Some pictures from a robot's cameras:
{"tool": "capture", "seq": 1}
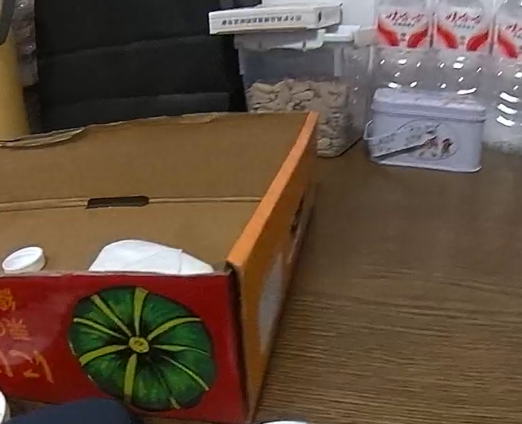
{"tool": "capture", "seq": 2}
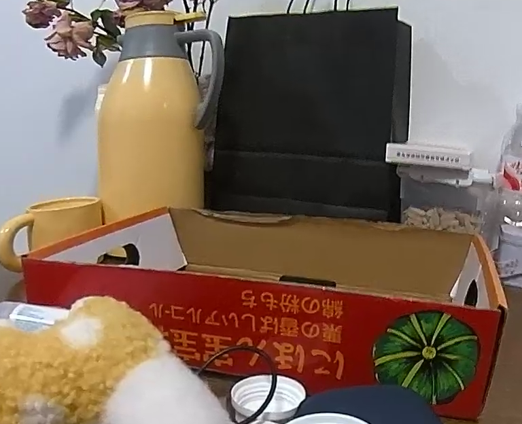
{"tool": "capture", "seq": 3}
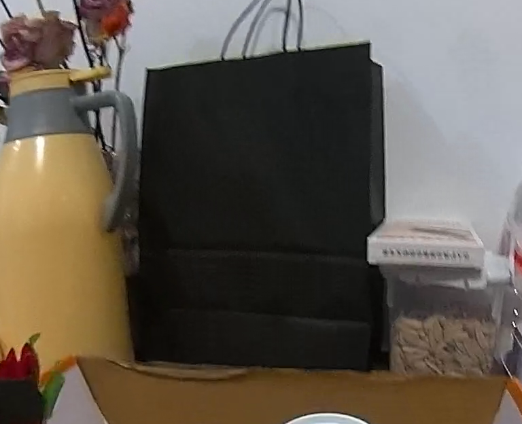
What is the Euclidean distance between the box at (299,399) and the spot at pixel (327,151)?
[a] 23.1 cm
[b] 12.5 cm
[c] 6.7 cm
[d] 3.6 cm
a
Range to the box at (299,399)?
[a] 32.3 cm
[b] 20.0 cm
a
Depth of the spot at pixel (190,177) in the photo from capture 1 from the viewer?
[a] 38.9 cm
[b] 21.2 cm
a
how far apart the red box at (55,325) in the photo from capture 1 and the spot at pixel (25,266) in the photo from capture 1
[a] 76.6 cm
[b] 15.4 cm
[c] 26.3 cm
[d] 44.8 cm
b
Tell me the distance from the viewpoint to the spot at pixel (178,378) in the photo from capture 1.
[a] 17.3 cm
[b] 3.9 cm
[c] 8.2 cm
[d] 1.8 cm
a
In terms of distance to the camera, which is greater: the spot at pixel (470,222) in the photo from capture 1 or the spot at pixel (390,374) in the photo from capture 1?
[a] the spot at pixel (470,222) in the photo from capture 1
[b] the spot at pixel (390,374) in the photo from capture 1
a
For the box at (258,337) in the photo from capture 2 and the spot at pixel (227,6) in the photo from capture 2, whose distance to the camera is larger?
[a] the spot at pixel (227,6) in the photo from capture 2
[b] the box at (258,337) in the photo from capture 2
a
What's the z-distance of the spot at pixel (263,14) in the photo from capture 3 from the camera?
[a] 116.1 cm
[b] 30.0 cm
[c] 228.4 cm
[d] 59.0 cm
d
